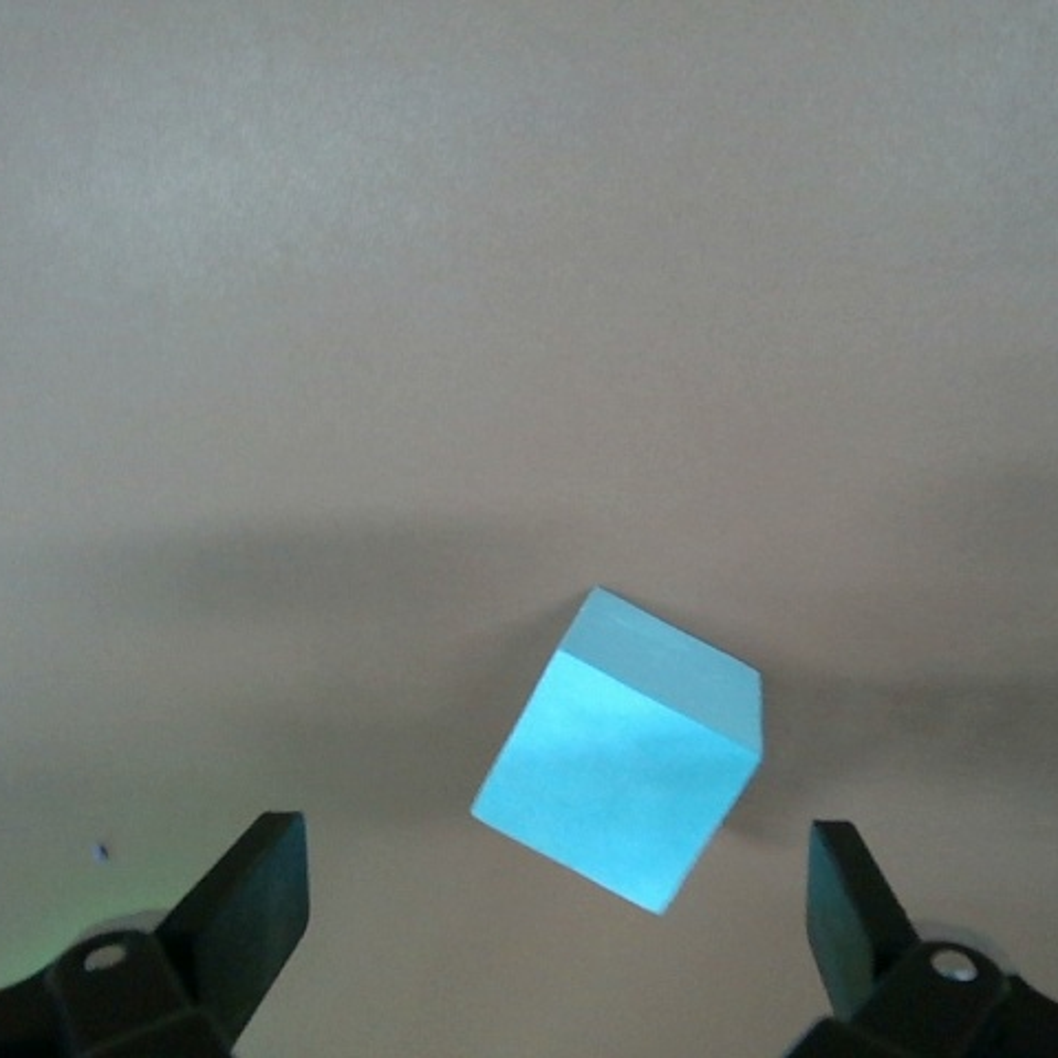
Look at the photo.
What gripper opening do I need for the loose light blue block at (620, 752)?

6.2 cm

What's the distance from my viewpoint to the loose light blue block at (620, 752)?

22.9 cm

